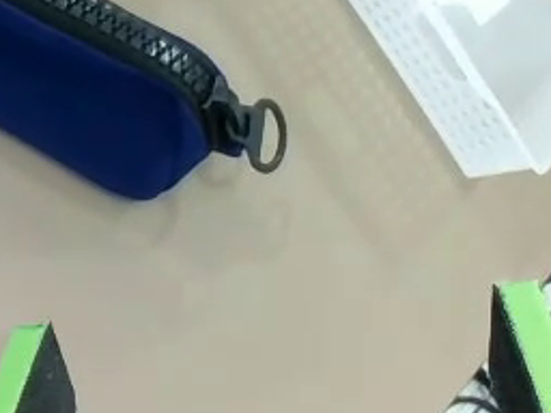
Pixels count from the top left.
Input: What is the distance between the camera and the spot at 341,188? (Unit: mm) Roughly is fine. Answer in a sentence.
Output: The spot at 341,188 sits 513 mm from the camera.
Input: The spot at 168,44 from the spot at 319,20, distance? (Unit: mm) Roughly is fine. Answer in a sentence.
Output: The real-world distance between the spot at 168,44 and the spot at 319,20 is approximately 194 mm.
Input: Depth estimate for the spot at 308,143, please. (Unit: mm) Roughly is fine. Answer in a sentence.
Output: The spot at 308,143 lies at roughly 506 mm from the camera.
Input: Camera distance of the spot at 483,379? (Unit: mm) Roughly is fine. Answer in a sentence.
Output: The z-distance from the camera to the spot at 483,379 is 713 mm.
